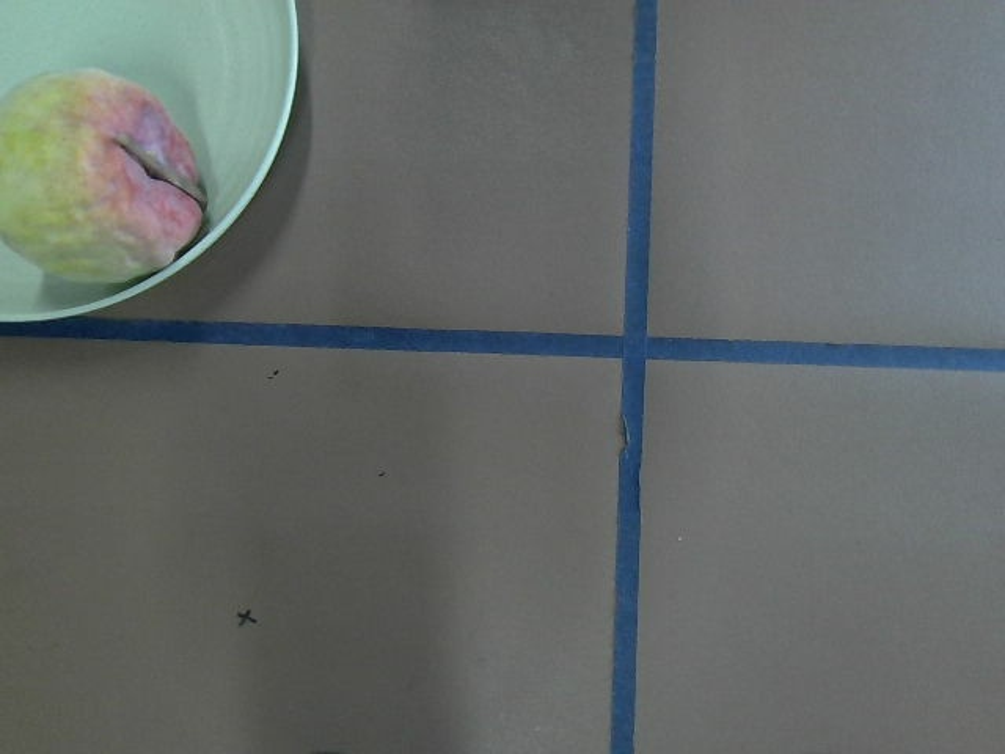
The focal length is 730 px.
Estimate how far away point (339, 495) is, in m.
0.320
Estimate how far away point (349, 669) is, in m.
0.317
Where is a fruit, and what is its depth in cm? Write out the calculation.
Location: (102, 200)
Opposite edges: (102, 71), (102, 281)
Apparent span = 281 - 71 = 210 px
Real span ~ 7.7 cm
Distance from the camera = focal length * real span / apparent span = 730 * 7.7 / 210 = 26.8 cm
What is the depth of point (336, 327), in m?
0.322
